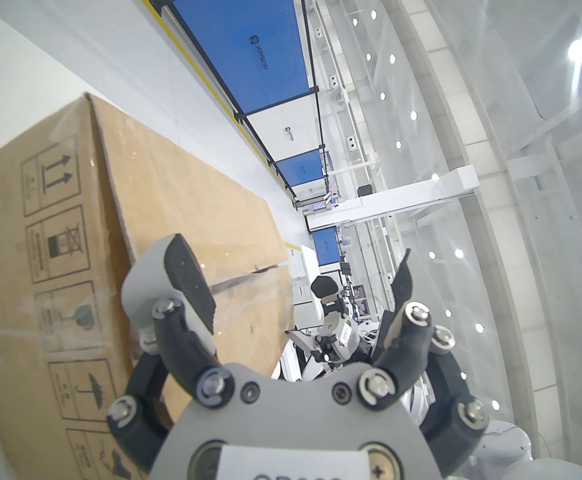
Q: I need the actual distance from the point at [283, 131] to the point at [366, 287], not the on-screen one. [m]
A: ~6.27 m
Q: Tell me the distance from the viewpoint to the point at [283, 131]. [m]
A: ~3.51 m
Q: From where this photo was taken, how far away is the point at [519, 362], in m?
A: ~4.38 m
Q: i need the depth for the point at [73, 223]
[m]
A: ~0.10 m
Q: Estimate the camera's range to the point at [170, 270]. [m]
A: ~0.08 m
Q: Could you tell me how far apart the point at [410, 119] and the point at [73, 223] really are, in m?
A: ~8.70 m
Q: Can you tell how far the point at [366, 287] is from the camera, in m?
A: ~7.90 m
